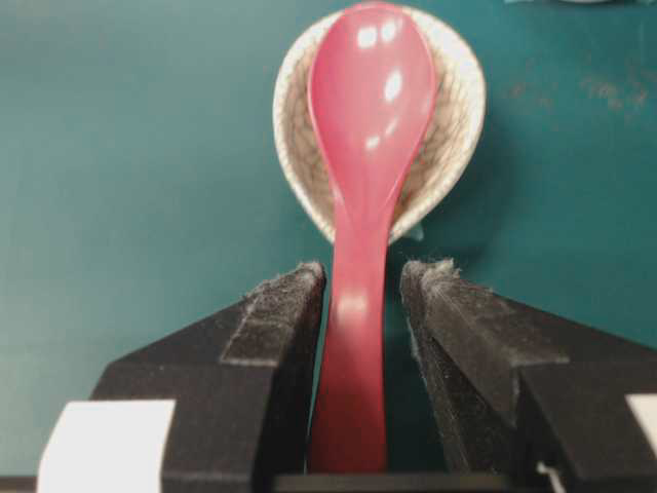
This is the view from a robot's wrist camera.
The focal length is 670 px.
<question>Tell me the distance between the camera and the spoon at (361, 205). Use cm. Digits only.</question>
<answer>18.2</answer>
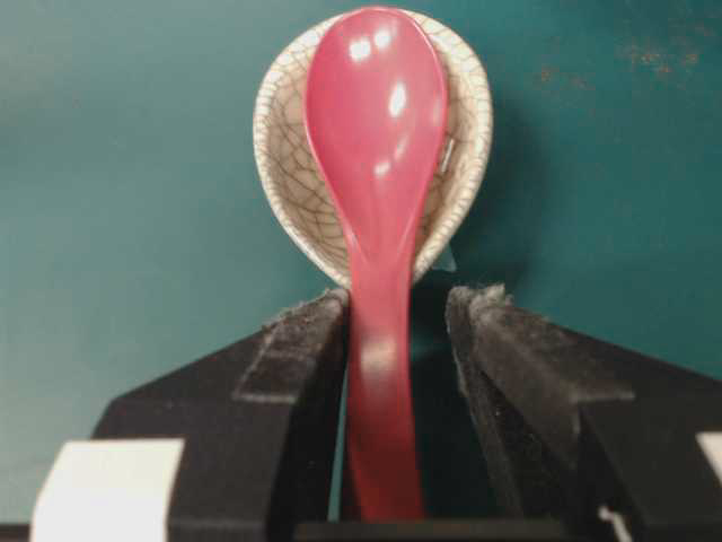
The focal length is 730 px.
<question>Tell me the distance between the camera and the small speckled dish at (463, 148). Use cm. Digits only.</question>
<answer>19.3</answer>
